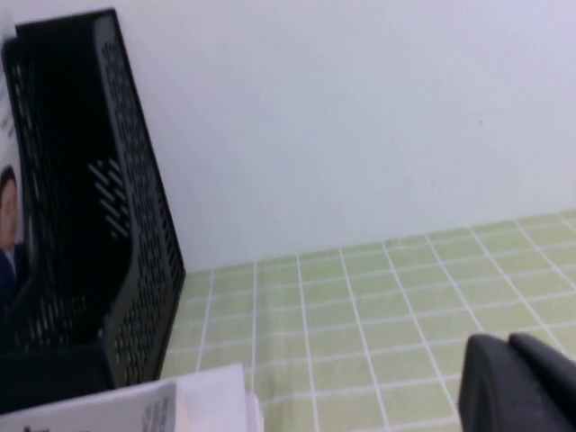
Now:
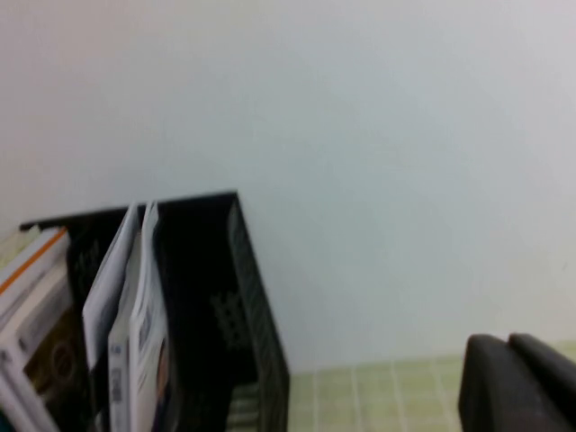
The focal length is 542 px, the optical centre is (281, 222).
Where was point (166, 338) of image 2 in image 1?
[15, 171]
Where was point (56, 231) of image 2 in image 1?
out of view
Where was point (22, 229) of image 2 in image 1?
out of view
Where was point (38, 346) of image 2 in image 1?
out of view
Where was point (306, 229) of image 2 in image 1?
[196, 69]
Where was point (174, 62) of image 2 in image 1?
out of view
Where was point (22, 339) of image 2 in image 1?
out of view
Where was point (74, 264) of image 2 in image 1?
out of view
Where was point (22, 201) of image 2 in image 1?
out of view
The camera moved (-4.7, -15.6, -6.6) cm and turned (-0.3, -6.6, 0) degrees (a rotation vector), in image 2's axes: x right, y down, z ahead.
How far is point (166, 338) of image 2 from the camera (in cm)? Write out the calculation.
Same point in image 1: (15, 171)
Lens distortion: small
Without the rotation = (15, 171) rotated by (0.3, 6.6, 0) degrees = (89, 171)
Shift in y = 171 − 338 = -167 px
Pixels from centre = 171 − 222 = -51 px
Depth = (focal length × move down − pixels from centre × move ahead) / shift = (542 × (-15.6) − (-51) × (-6.6)) / (-167) = (-8455.2 − 336.6) / (-167) = -8791.8 / (-167) = 52.6 cm
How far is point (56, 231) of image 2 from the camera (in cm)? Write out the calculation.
Same point in image 1: out of view, so can't triangulate
Depth ≈ 56.9 cm
